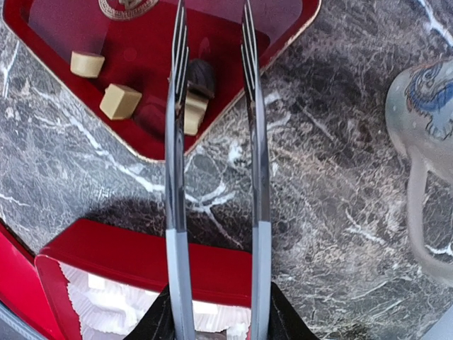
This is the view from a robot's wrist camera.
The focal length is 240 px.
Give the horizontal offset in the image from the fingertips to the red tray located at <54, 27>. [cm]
That's 14.1 cm to the left.
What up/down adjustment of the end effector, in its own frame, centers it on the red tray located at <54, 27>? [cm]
The gripper should go 13.2 cm up.
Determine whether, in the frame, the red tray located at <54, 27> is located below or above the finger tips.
The red tray located at <54, 27> appears above the finger tips in the frame.
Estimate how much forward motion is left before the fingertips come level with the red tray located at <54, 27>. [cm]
Roughly 12.2 cm ahead of the tips.
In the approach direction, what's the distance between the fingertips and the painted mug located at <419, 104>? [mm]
About 49 mm, forward only.
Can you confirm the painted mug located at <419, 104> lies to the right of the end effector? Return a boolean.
True
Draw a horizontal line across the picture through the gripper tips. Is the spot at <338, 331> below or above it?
The spot at <338, 331> appears below the gripper tips in the picture.
